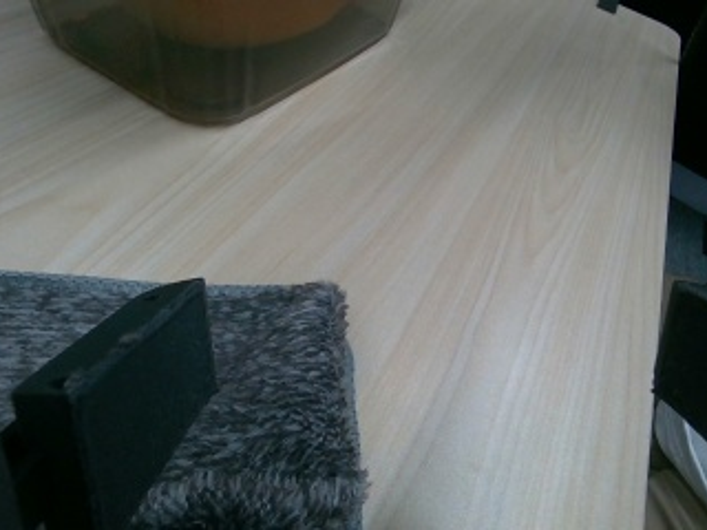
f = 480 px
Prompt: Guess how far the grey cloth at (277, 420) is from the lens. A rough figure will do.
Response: ~13cm

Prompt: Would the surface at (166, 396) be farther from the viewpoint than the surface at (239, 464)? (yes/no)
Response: no

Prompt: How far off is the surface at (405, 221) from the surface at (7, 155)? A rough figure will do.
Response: ~17cm

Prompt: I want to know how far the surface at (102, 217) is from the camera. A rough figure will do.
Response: ~20cm

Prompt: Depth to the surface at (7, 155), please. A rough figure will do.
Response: ~21cm

